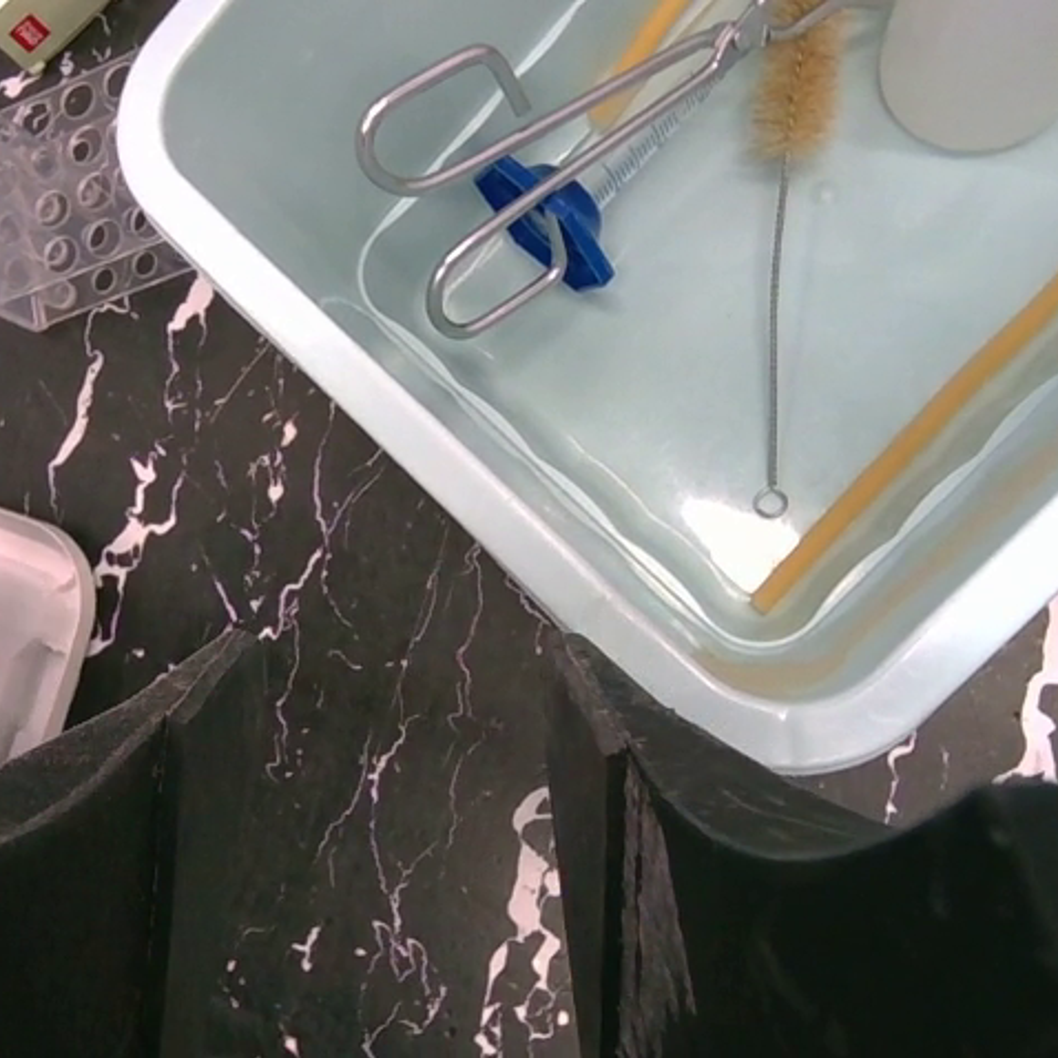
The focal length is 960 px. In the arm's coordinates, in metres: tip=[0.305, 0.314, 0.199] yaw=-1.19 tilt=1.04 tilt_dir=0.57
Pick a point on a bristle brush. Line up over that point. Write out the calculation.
Bristle brush: at (793, 105)
Where the gripper would land: (583, 661)
Gap right in the image ≈ 0.074 m
Gap up in the image ≈ 0.170 m
Image right, in the arm's axes = (cos(yaw), sin(yaw)) = (cos(-1.19), sin(-1.19)) = (0.372, -0.928)
Image up, in the arm's axes = (-sin(yaw), cos(yaw)) = (0.928, 0.372)
Move = gap right * image right + gap up * image up = 0.074 * (0.372, -0.928) + 0.170 * (0.928, 0.372) = (0.185, -0.005) m
New position = tip + move = (0.305, 0.314) + (0.185, -0.005) = (0.490, 0.309) m
Distance to move = sqrt(0.185^2 + (-0.005)^2) = 0.185 m
Lined up already (within 0.02 m)? 0.185 >= 0.02, so no
